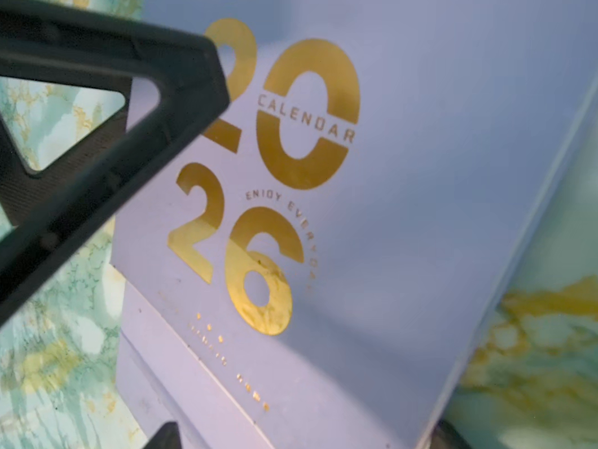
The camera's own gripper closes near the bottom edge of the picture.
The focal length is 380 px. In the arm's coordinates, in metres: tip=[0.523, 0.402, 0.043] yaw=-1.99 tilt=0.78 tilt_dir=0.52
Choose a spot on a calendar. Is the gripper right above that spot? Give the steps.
Calendar: at (303, 428)
Going straight down, the gripper lands at: (338, 412)
Offset right in the image ≈ -0.014 m
Offset up in the image ≈ -0.011 m
Image right, in the arm's axes = (cos(yaw), sin(yaw)) = (cos(-1.99), sin(-1.99)) = (-0.407, -0.913)
Image up, in the arm's axes = (-sin(yaw), cos(yaw)) = (0.913, -0.407)
Move = offset right × image right + offset up × image up = -0.014 × (-0.407, -0.913) + (-0.011) × (0.913, -0.407) = (-0.004, 0.017) m
New position = tip + move = (0.523, 0.402) + (-0.004, 0.017) = (0.519, 0.419) m
Length of the move = √((-0.004)² + 0.017²) = 0.017 m
Lined up (within 0.02 m)? 0.017 < 0.02, so yes
